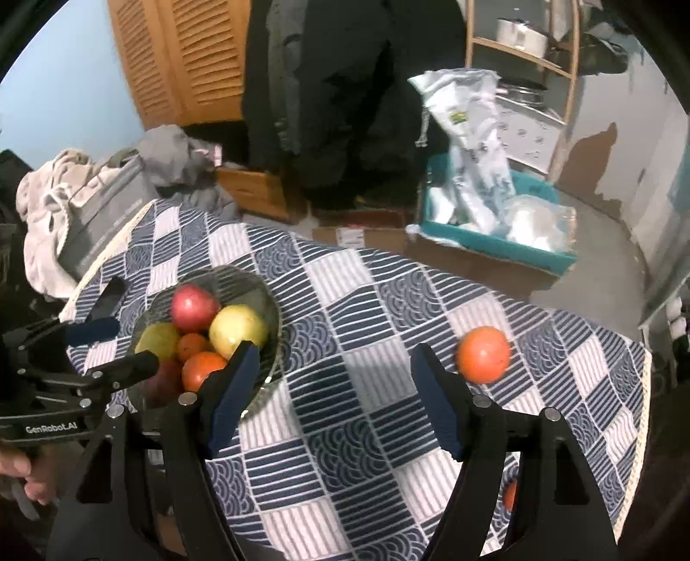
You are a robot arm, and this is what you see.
Which one is deeper in the image, the spot at pixel (x=446, y=441) or the spot at pixel (x=424, y=197)? -> The spot at pixel (x=424, y=197) is farther.
How far does the camera sit from the spot at pixel (x=174, y=275)? -> 16.1 in.
What's the distance to the spot at pixel (x=384, y=401) from the camera position? -> Its depth is about 10.7 in.
Can you measure the spot at pixel (x=292, y=300) to the spot at pixel (x=384, y=401)? -> 7.0 in
When you look at this picture and think about how far things are from the camera, which would you say is nearer, the spot at pixel (x=407, y=180) or the spot at pixel (x=493, y=250)? -> The spot at pixel (x=493, y=250) is closer to the camera.
